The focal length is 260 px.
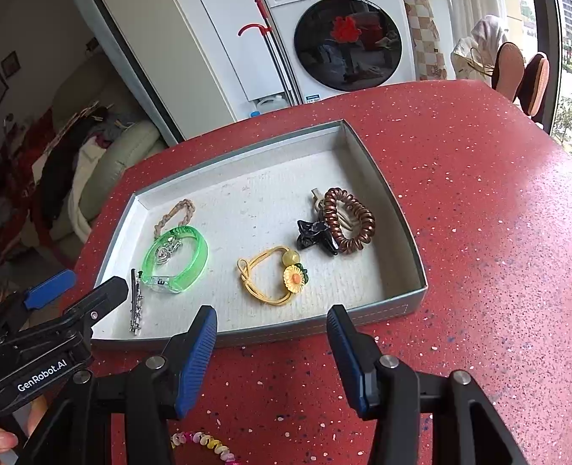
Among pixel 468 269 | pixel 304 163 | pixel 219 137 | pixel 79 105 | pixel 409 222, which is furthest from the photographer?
pixel 79 105

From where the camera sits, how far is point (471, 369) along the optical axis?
117 millimetres

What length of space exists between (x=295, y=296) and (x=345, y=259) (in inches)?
1.86

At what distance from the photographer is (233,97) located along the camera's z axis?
103.7 centimetres

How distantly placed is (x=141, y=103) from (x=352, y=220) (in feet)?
3.666

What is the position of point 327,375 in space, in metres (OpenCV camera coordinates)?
(0.028, 0.091, 0.147)

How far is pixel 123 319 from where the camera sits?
0.221 metres

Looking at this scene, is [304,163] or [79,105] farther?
[79,105]

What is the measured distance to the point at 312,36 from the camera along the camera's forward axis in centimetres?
90.8

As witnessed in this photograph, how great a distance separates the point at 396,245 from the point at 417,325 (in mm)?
58

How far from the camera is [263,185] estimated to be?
281 mm

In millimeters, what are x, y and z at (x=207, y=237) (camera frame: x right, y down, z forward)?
(-79, 5, 255)

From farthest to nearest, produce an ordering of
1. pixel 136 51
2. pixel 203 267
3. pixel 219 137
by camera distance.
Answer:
1. pixel 136 51
2. pixel 219 137
3. pixel 203 267

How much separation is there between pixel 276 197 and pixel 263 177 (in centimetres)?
4.3

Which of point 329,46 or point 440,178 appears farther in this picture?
point 329,46

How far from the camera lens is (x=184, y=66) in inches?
31.09

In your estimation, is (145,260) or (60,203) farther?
(60,203)

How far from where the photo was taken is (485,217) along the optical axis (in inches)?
7.06

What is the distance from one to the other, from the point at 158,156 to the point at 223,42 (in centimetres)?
89.2

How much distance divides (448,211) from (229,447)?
0.821 feet

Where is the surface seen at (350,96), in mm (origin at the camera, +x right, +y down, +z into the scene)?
(108, -225, 381)

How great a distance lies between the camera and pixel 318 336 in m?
0.166

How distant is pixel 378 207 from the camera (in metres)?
0.209
